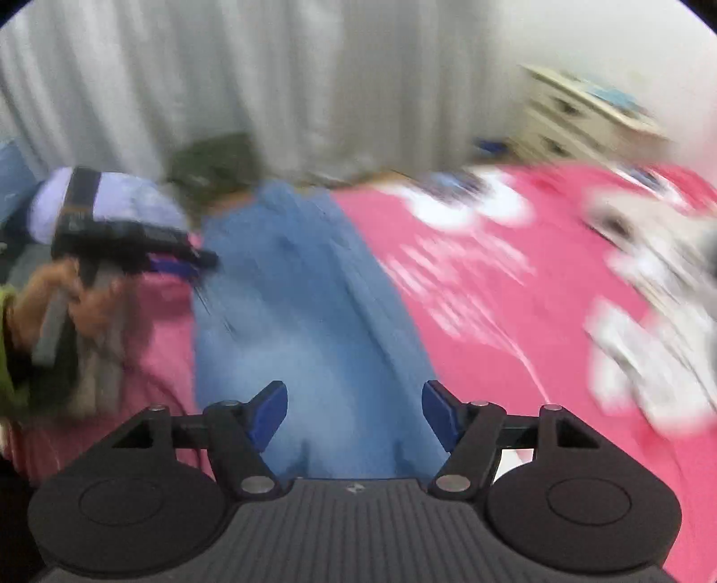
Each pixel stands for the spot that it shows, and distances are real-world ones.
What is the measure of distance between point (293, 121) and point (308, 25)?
40.3cm

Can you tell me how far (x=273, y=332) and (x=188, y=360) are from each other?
108 millimetres

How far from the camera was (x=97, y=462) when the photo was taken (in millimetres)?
53

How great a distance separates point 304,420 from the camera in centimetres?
28.6

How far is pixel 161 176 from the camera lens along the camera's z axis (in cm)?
115.7

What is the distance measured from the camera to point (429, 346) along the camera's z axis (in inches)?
13.12

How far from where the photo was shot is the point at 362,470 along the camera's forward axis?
0.842ft

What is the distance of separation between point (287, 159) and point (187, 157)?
42.0cm

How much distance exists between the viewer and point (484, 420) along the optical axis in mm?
85

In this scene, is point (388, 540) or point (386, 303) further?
point (386, 303)

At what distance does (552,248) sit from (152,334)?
1.805ft

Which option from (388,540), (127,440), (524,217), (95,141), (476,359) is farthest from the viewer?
(95,141)

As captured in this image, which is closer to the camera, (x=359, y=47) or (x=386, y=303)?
(x=386, y=303)

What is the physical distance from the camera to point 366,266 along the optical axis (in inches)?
14.69

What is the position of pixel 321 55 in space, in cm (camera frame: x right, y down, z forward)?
(-12.1, -89.5, 92.4)

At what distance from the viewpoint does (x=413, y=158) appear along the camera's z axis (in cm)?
131.0

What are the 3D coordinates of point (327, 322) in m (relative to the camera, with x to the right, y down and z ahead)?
(-0.029, 0.012, 0.348)

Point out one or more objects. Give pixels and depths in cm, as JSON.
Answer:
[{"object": "jeans", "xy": [304, 314], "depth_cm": 35.6}]
